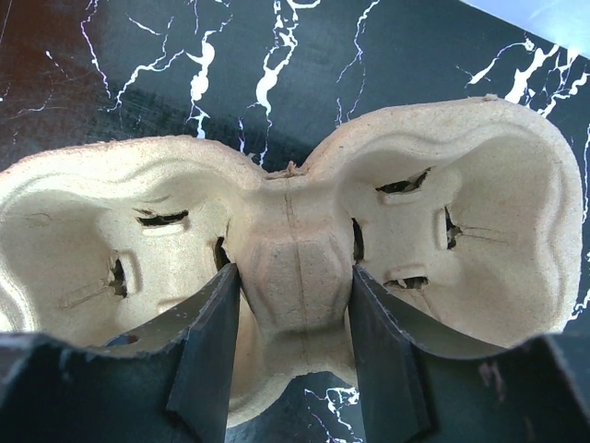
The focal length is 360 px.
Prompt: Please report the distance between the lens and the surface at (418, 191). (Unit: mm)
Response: 165 millimetres.

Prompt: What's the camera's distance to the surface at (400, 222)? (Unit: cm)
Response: 16.9 centimetres.

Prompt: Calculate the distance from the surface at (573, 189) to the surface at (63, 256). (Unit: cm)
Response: 19.4 centimetres.

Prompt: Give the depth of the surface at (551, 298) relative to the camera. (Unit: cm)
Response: 13.9 centimetres.

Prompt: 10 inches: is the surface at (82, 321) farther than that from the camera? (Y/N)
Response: N.

